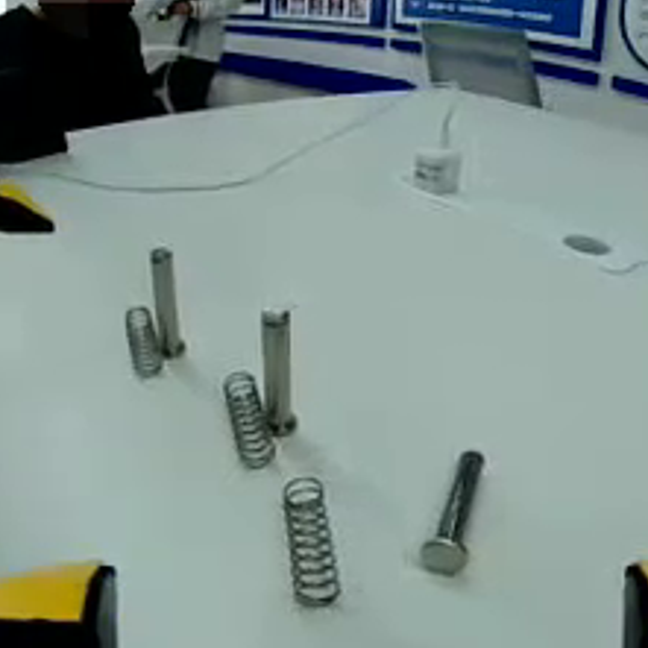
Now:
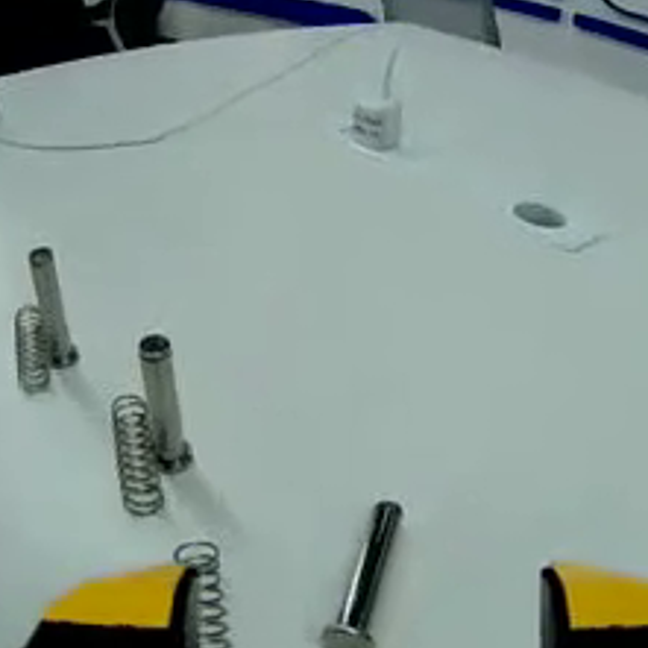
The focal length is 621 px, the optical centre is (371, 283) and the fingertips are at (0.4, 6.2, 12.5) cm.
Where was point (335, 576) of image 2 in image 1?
[428, 511]
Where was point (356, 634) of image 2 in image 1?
[454, 546]
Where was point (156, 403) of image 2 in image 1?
[272, 370]
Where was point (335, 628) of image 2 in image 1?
[435, 542]
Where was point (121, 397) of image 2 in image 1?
[233, 374]
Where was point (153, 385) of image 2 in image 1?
[273, 352]
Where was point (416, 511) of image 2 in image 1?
[494, 462]
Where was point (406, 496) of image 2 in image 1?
[485, 451]
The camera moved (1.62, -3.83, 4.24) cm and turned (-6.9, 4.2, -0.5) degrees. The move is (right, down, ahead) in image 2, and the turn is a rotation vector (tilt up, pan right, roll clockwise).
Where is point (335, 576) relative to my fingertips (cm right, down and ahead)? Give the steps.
In image 1: (428, 511)
Lens distortion: too large to triangulate
Depth ≈ 19.2 cm
Right of the camera ≈ -1.2 cm
Down from the camera ≈ 9.8 cm
From the fingertips = (right, down, depth) − fingertips = (-1.2, 9.8, 19.2) − (0.4, 6.2, 12.5) = (-1.6, 3.6, 6.7) cm
Is that point where the fingertips would close? no
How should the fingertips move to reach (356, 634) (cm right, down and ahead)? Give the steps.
In image 1: (454, 546)
Lens distortion: too large to triangulate
Depth ≈ 16.2 cm
Right of the camera ≈ -0.5 cm
Down from the camera ≈ 10.4 cm
From the fingertips = (right, down, depth) − fingertips = (-0.5, 10.4, 16.2) − (0.4, 6.2, 12.5) = (-0.9, 4.2, 3.7) cm
Is that point where the fingertips would close? no
